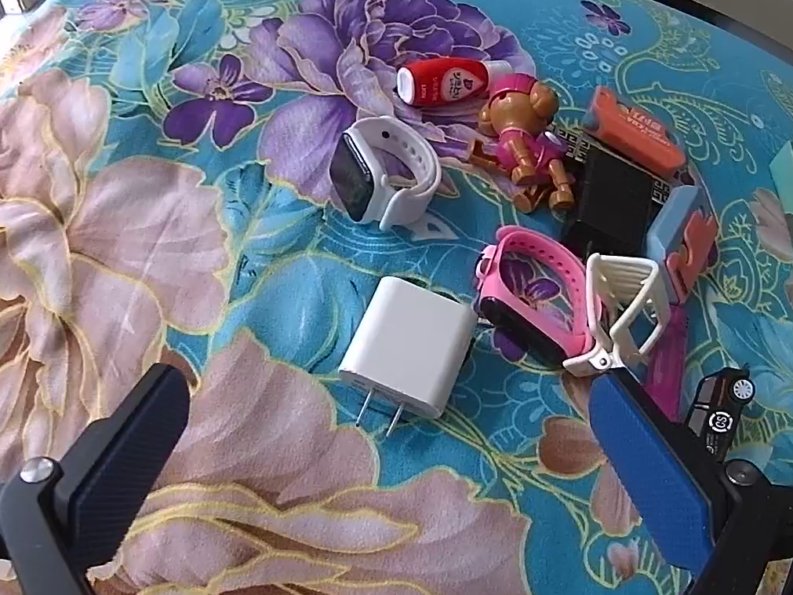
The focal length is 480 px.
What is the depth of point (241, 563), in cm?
14.3
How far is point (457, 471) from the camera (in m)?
0.168
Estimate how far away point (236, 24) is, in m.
0.305
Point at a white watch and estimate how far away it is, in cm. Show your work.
Position in the image: (361, 181)
Opposite edges: (336, 148), (430, 199)
Apparent size = sqrt((430 - 336)^2 + (199 - 148)^2) = 107 px
Real size: about 5.1 cm
Depth = focal length * real size / apparent size = 480 * 5.1 / 107 = 22.9 cm
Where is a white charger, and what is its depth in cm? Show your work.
Position in the image: (413, 334)
Opposite edges: (351, 339), (454, 381)
Apparent size = sqrt((454 - 351)^2 + (381 - 339)^2) = 111 px
Real size: about 4.1 cm
Depth = focal length * real size / apparent size = 480 * 4.1 / 111 = 17.7 cm
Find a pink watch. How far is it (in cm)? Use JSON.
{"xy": [522, 323], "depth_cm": 19.0}
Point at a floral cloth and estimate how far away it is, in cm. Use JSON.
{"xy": [117, 202], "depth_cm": 21.8}
